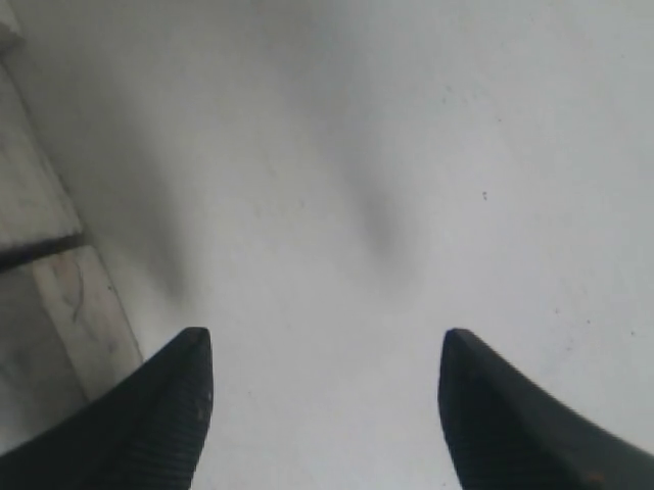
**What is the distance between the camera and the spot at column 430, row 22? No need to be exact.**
14 cm.

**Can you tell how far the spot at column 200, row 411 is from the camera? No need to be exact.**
11 cm.

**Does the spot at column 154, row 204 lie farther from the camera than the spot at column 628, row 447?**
Yes.

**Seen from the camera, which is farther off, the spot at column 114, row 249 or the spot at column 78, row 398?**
The spot at column 114, row 249.

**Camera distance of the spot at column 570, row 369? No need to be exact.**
15 cm.

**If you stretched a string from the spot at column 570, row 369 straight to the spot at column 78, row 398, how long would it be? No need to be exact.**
13 cm.

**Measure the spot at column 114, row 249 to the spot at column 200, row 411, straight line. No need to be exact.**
5 cm.

